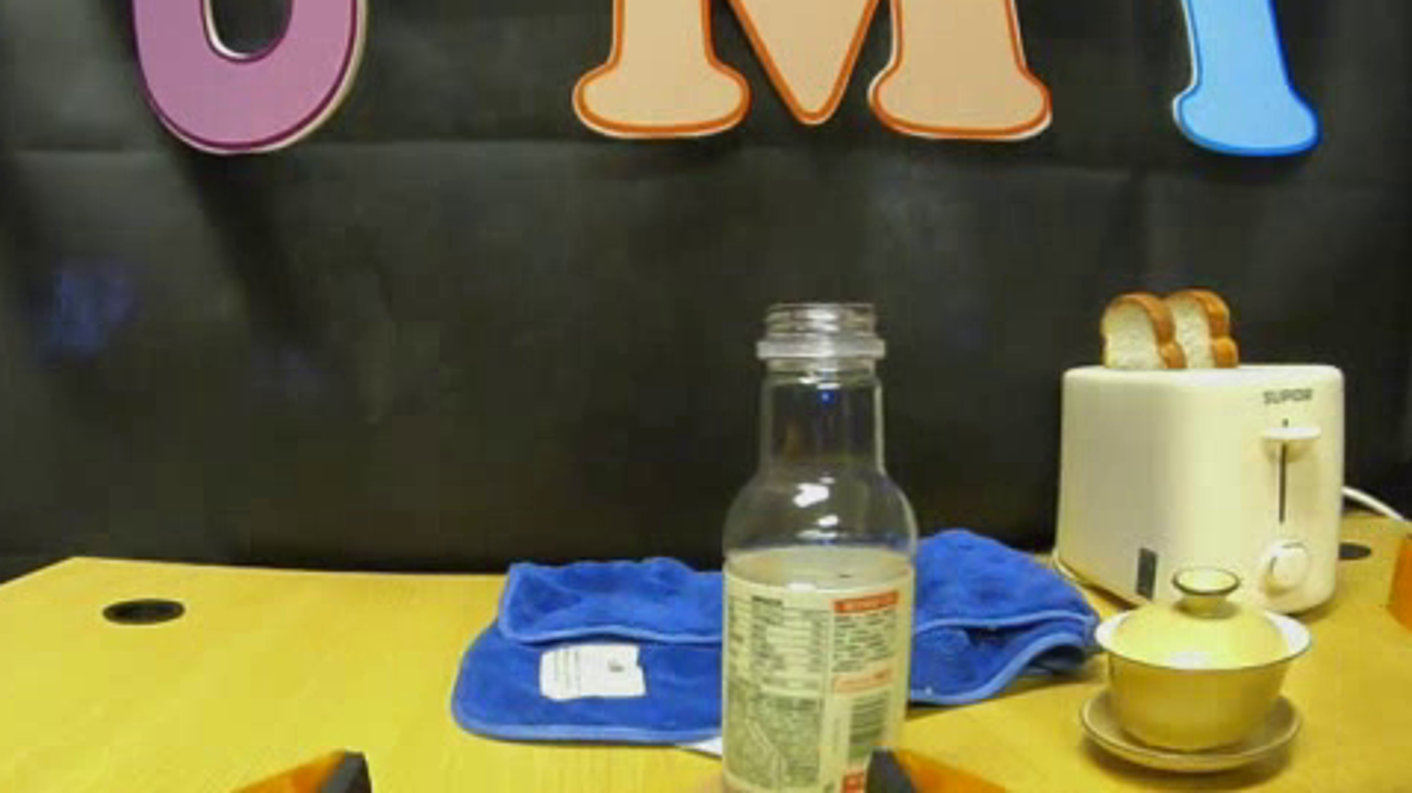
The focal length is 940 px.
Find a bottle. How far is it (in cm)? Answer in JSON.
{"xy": [818, 540], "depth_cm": 26.2}
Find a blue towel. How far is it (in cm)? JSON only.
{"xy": [593, 658], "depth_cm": 45.2}
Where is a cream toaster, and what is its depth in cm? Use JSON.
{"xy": [1198, 443], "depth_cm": 42.5}
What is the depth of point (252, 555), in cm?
64.2
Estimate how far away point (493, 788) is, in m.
0.327
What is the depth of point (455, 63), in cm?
59.7
